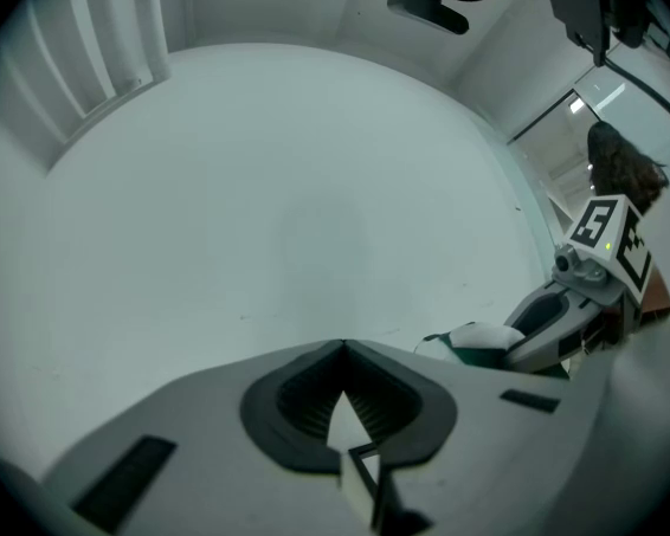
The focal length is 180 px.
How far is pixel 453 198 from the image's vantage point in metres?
0.51

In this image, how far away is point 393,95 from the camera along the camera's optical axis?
0.61 meters

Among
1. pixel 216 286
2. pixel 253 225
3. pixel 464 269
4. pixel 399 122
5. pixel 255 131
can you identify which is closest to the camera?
pixel 216 286

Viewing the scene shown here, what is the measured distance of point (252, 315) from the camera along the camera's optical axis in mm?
297

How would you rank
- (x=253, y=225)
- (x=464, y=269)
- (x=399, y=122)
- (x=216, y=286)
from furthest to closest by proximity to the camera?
(x=399, y=122) > (x=464, y=269) > (x=253, y=225) > (x=216, y=286)

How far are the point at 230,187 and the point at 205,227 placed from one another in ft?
0.34

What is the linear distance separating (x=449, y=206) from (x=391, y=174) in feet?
0.73

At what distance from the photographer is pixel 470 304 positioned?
42.6cm

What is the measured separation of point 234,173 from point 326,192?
21.5cm

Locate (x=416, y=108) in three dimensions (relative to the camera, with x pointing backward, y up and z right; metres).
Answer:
(-0.628, 0.776, 0.394)

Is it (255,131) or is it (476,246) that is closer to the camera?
(255,131)

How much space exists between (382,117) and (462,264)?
596 millimetres

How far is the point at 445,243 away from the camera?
1.470ft

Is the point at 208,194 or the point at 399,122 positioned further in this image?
the point at 399,122

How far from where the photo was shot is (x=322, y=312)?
0.33 meters

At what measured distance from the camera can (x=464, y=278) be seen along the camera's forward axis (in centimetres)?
43.9

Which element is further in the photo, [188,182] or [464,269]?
[464,269]

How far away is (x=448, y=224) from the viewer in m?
0.47

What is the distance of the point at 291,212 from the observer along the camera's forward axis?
1.173ft

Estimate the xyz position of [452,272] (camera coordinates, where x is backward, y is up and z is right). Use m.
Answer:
(-0.432, -0.017, 0.319)

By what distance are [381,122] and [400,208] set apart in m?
0.38

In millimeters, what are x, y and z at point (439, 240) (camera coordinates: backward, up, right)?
(-444, 72, 289)

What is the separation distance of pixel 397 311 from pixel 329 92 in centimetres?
77.8
